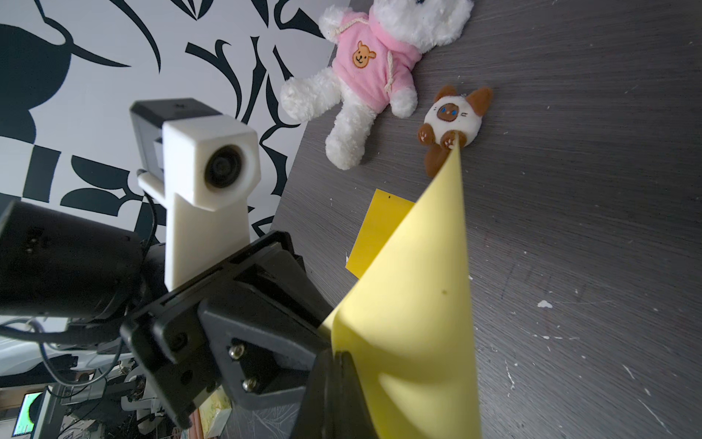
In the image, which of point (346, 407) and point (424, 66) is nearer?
point (346, 407)

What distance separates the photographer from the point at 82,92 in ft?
1.44

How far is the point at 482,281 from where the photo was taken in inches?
11.55

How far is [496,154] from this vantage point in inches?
12.30

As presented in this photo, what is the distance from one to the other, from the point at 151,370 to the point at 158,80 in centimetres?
60.8

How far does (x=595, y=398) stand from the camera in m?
0.22

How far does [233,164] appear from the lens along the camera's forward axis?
10.8 centimetres

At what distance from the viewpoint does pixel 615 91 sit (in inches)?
9.83

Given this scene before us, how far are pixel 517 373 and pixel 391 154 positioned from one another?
321 millimetres

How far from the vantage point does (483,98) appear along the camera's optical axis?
0.30m

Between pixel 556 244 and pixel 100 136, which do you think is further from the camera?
pixel 100 136

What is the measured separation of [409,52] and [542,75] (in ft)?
0.60

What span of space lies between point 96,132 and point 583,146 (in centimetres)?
76.9

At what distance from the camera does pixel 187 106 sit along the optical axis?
0.367ft

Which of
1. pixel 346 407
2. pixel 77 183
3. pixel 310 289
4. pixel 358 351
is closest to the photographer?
pixel 346 407

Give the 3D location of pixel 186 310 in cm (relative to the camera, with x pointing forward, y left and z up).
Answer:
(11.2, 7.7, -4.0)

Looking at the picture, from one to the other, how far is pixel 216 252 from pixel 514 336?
11.47 inches

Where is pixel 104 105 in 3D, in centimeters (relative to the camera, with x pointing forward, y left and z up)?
(46.2, 48.5, 20.9)

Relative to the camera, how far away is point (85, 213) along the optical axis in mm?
489

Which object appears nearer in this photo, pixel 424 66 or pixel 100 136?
pixel 424 66

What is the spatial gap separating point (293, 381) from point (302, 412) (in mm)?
62

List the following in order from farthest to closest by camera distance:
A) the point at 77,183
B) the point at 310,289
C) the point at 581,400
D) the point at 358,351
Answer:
the point at 77,183, the point at 581,400, the point at 310,289, the point at 358,351

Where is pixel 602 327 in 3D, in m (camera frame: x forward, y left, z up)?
(0.223, -0.215, -0.086)
